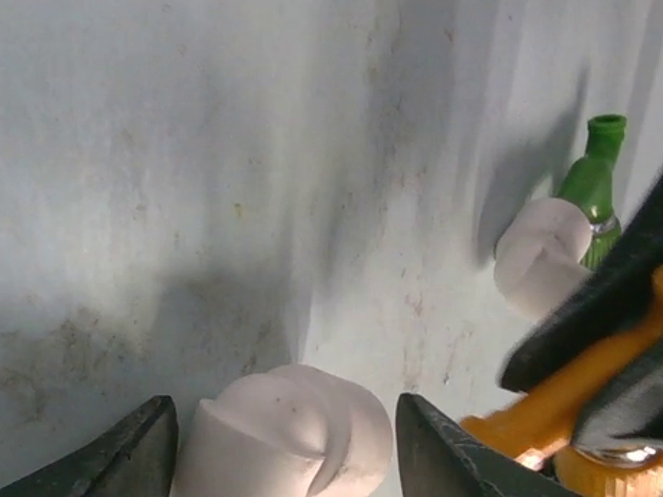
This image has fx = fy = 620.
If the robot picked up the white elbow fitting located at (289, 444), would it need to carry it left or right to reach the green faucet located at (586, 187)?
Right.
Is it at most 3 centimeters in a straight line from the gripper's fingertips to the orange faucet located at (522, 431)? (Y/N)
N.
To get the orange faucet located at (522, 431) to the green faucet located at (586, 187), which way does it have to go in the frame: down or up?
Up.
